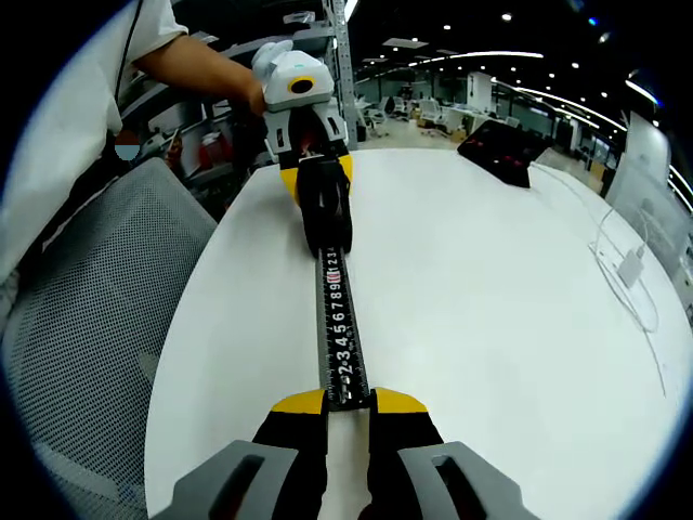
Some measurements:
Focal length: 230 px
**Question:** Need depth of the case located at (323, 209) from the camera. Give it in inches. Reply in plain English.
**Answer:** 7.5in or so.

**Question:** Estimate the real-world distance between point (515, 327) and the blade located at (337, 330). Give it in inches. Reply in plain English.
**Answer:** I get 5.7in.

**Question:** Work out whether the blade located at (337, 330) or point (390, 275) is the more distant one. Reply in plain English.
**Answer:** Looks like point (390, 275).

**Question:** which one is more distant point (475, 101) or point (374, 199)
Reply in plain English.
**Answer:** Point (475, 101) is further away.

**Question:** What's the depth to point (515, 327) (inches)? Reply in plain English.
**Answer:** Somewhere near 5.9in.

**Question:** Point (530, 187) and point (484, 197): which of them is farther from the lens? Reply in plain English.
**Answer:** The more distant is point (530, 187).

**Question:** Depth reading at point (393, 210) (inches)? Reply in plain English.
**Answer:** It's about 10.9in away.

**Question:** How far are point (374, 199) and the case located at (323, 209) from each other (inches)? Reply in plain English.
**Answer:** I'd say 5.2in.

